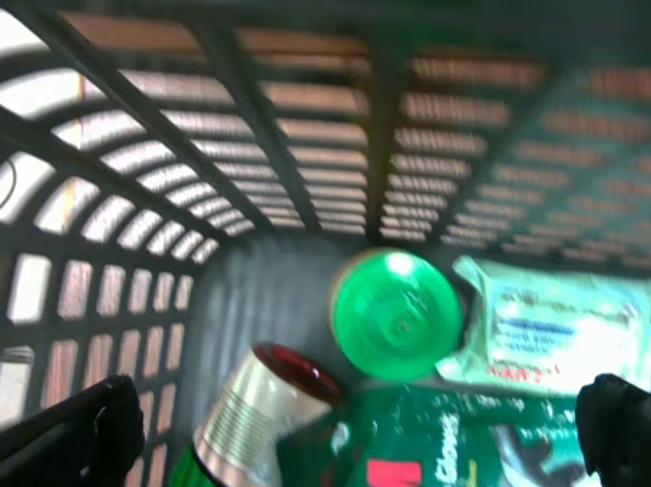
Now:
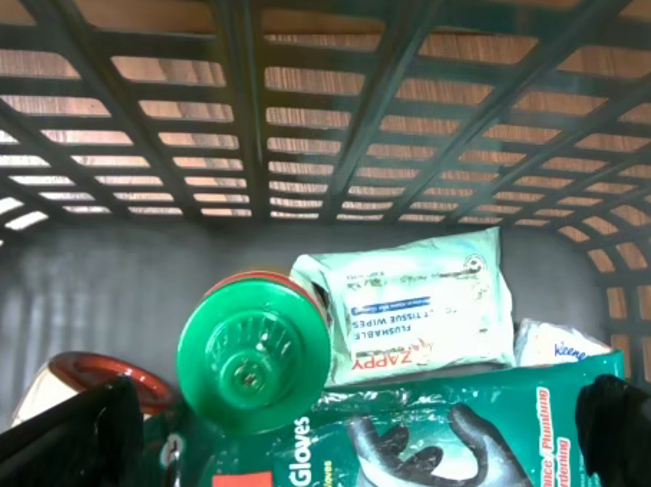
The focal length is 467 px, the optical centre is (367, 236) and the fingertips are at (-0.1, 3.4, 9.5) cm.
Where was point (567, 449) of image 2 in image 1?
out of view
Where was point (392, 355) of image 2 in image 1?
[525, 371]
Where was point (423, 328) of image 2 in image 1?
[562, 356]
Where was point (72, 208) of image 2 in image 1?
[274, 219]
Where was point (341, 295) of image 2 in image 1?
[494, 302]
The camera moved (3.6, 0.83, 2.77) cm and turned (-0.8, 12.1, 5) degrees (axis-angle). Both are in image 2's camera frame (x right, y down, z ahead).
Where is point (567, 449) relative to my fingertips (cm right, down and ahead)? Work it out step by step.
In image 1: out of view, so can't triangulate
Depth ~ 24.5 cm
Right of the camera ~ 10.6 cm
Down from the camera ~ 11.3 cm
Offset = (right, down, depth) - fingertips = (10.6, 11.3, 24.5) - (-0.1, 3.4, 9.5) = (10.7, 7.9, 15.0) cm
Between the fingers? no
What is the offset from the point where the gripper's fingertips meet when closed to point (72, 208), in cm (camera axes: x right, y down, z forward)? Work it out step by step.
In image 1: (274, 219)
Lens distortion: small
With the camera's turn undone = (274, 219) rotated by (0.8, -12.1, -5) degrees = (164, 224)
Disparity in x = 164 - 72 = 92 px
Pixels from centre = 164 - 367 = -203 px
Depth = (focal length * move right - pixels from centre * move ahead) / disparity = (467 * 3.6 - (-203) * 2.77) / 92 = (1681.2 - (-562.31)) / 92 = 2243.51 / 92 = 24.4 cm
Right of the camera ~ -15.6 cm
Down from the camera ~ -1.5 cm
Offset = (right, down, depth) - fingertips = (-15.6, -1.5, 24.4) - (-0.1, 3.4, 9.5) = (-15.5, -4.9, 14.9) cm
Between the fingers? no
